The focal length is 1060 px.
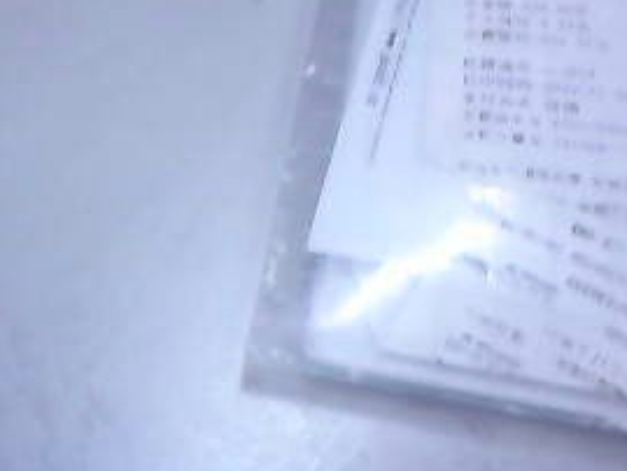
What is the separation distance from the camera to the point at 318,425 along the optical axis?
18.7 cm

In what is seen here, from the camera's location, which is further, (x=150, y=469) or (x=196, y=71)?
(x=196, y=71)

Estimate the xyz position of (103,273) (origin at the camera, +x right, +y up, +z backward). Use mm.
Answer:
(-40, -7, -199)

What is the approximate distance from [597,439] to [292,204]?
6.9 cm

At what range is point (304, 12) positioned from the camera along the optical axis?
247mm

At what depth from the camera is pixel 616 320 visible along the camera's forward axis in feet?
0.651

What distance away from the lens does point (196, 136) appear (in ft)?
0.729

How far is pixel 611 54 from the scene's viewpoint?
0.770ft

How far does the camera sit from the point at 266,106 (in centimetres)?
22.9

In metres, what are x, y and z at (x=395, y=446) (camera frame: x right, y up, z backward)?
(0.013, -0.035, -0.187)

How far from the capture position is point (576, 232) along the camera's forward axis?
20.7cm

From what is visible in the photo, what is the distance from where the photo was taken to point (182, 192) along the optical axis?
0.213 m

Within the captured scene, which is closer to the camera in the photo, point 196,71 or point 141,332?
point 141,332

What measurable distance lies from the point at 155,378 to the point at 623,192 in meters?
0.097

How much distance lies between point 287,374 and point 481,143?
6.3cm

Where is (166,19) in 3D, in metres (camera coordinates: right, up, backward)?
(-0.034, 0.050, -0.242)

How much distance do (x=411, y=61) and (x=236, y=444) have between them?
9.3 centimetres

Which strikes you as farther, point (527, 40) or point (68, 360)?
point (527, 40)

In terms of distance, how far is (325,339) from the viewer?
19.4 centimetres

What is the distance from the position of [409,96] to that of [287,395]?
0.233ft

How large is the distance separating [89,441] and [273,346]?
0.121 feet
